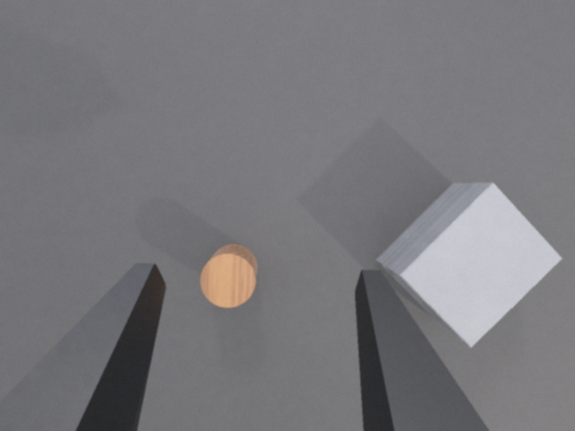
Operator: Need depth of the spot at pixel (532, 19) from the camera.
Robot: Looks like 19.1 centimetres.
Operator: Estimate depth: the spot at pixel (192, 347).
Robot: Around 19.6 centimetres.
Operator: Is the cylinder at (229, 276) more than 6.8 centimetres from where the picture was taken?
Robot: yep
